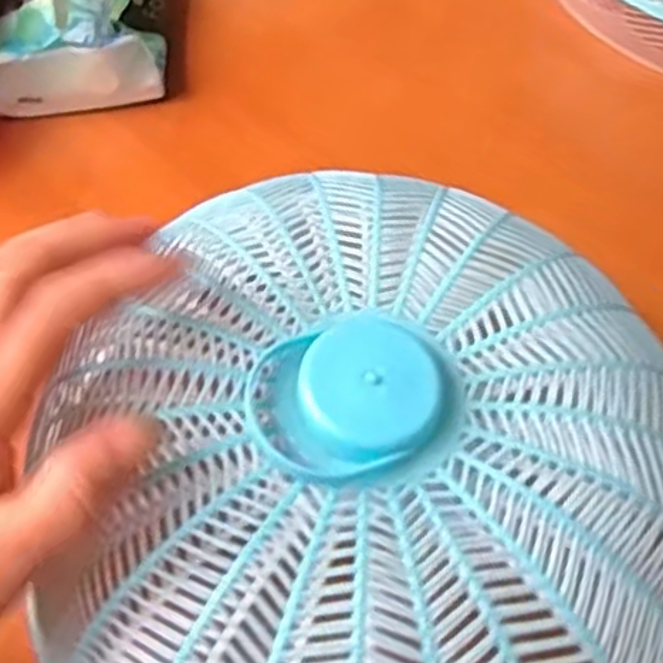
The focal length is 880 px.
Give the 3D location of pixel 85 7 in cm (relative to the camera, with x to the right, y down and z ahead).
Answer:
(-13.2, -17.4, 44.2)

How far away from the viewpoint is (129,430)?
243 mm

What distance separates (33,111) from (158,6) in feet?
0.335

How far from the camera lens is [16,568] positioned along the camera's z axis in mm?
229

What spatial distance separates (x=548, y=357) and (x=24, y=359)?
15.6 cm

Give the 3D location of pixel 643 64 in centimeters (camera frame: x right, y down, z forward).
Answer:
(17.4, -15.2, 50.6)

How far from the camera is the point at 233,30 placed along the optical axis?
0.517 m

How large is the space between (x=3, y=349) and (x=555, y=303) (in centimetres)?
17.1

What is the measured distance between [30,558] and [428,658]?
0.336 ft

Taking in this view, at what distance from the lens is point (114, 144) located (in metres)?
0.476

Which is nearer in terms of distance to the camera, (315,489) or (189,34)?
(315,489)

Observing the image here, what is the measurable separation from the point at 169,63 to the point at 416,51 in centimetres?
15.1

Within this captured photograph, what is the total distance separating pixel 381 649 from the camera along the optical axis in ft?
0.832

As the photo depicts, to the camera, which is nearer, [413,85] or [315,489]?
[315,489]

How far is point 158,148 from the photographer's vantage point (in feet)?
1.574

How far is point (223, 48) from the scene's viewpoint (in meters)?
0.510

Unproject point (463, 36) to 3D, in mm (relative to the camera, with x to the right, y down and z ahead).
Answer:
(81, -181, 533)

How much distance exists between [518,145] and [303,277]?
0.240 m

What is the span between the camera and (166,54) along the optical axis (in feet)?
1.603

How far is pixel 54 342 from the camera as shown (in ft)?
0.814
